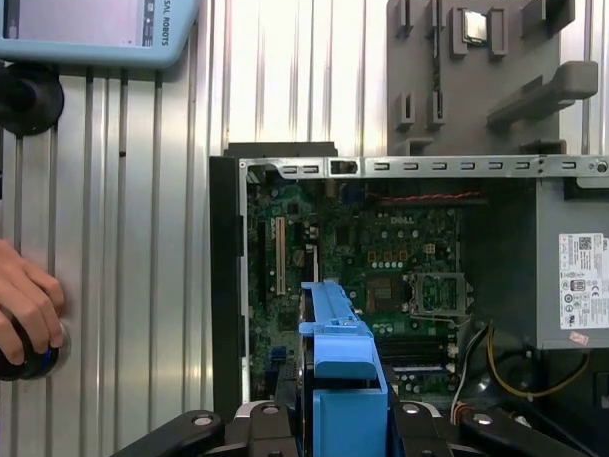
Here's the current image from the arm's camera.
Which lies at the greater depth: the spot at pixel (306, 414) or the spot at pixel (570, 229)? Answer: the spot at pixel (570, 229)
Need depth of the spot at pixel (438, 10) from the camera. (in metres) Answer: 0.448 metres
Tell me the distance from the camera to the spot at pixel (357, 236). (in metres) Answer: 0.454 metres
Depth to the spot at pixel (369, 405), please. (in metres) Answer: 0.117 metres
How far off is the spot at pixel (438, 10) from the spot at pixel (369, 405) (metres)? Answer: 0.466 metres
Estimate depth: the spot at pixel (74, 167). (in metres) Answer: 0.467 metres
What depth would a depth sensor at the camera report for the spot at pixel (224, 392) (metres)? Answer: 0.294 metres
